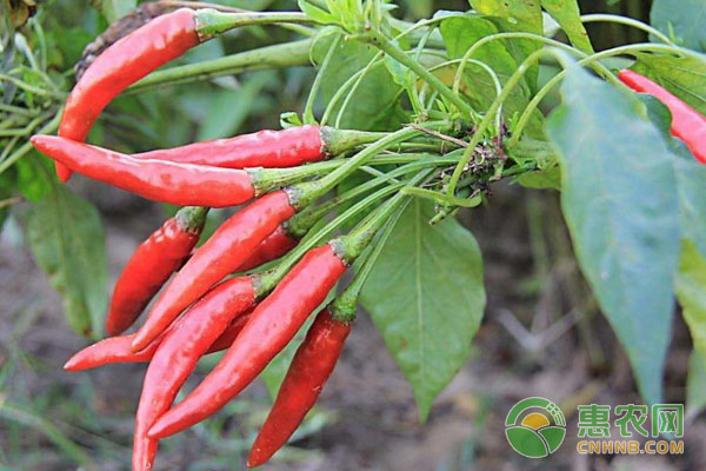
point-to-point distance the chili plant leaf at <620, 216>–the red chili pepper at <153, 176> = 138 mm.
width of the red chili pepper at <153, 176> = 10 mm.
true length of the red chili pepper at <153, 176> = 64 mm.
the chili plant leaf at <620, 216> vs the red chili pepper at <153, 176> nearer camera = The chili plant leaf.
the chili plant leaf at <620, 216> end-to-end length = 79 mm.
